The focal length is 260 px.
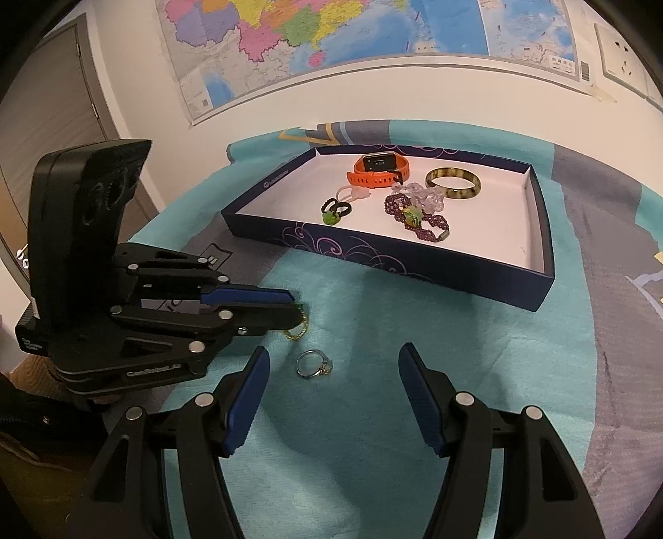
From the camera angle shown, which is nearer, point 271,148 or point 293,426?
point 293,426

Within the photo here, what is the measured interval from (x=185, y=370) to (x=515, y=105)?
44.1cm

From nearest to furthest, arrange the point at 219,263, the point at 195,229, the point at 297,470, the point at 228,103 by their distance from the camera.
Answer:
the point at 297,470, the point at 219,263, the point at 195,229, the point at 228,103

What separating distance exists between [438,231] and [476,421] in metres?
0.16

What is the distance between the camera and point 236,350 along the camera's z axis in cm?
16.2

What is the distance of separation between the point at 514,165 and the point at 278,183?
0.29 metres

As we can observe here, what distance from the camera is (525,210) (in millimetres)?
188

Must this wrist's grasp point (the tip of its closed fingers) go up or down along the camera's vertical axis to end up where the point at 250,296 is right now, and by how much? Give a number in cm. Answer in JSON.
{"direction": "up", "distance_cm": 3.1}

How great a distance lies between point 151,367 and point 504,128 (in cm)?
44.0

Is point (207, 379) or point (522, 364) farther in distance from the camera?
point (207, 379)

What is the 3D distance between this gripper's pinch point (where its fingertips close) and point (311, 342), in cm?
2.8

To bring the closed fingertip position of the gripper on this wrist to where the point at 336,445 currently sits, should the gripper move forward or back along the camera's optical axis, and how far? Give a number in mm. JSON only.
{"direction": "back", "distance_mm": 21}

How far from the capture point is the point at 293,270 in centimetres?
20.3

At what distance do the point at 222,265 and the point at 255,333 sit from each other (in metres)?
0.13

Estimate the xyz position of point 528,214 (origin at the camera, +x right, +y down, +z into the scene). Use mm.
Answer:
(189, -70, 184)

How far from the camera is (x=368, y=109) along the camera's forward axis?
0.34 m

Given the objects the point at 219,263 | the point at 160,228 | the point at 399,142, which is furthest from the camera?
the point at 160,228

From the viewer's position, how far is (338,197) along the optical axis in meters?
0.27

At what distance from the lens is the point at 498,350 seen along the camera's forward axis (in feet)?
0.39

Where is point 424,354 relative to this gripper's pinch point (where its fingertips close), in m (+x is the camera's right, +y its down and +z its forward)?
(0.049, 0.001, 0.001)

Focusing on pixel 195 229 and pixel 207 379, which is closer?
pixel 207 379

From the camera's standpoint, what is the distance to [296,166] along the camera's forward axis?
324 millimetres

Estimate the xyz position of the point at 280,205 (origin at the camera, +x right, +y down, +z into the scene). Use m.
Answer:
(-0.062, -0.097, 0.287)

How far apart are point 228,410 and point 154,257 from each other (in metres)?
0.13

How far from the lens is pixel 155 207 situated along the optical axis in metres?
1.14

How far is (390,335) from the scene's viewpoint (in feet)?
0.47

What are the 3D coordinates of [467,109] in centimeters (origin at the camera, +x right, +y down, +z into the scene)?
(19.2, -25.4, 26.0)
